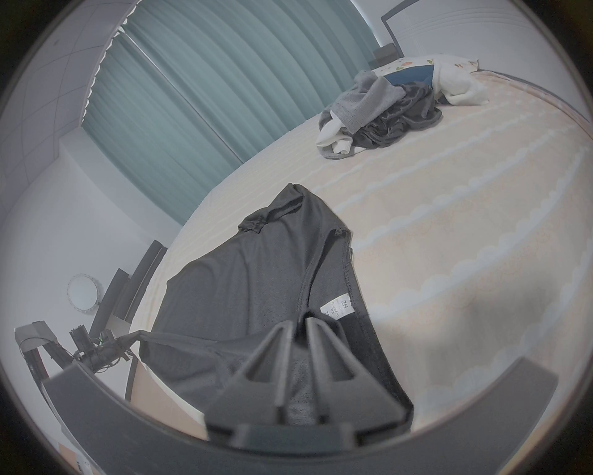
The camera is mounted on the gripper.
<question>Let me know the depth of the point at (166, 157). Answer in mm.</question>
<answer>Roughly 1477 mm from the viewpoint.</answer>
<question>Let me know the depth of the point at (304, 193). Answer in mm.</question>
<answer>Roughly 279 mm from the viewpoint.</answer>
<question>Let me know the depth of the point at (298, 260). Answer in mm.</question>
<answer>Roughly 204 mm from the viewpoint.</answer>
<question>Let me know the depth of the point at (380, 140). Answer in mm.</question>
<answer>Roughly 249 mm from the viewpoint.</answer>
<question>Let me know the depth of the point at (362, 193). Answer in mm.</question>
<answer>Roughly 219 mm from the viewpoint.</answer>
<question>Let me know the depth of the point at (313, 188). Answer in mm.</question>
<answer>Roughly 305 mm from the viewpoint.</answer>
